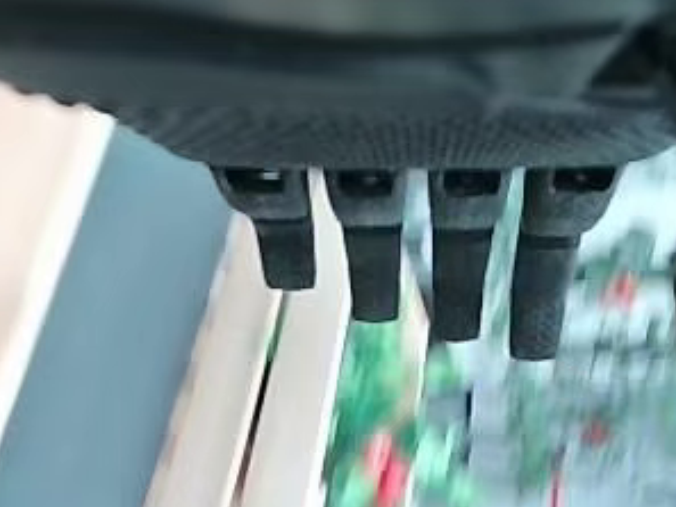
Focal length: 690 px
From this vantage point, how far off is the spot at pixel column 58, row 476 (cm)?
The depth is 43.1 centimeters.
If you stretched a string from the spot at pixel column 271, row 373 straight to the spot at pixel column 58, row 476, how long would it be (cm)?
I'd say 18.7 centimeters.
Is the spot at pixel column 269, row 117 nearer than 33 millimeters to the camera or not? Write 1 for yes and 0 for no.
0
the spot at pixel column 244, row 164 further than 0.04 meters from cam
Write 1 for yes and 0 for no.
1
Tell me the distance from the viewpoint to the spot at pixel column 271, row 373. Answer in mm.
It's about 569 millimeters away.
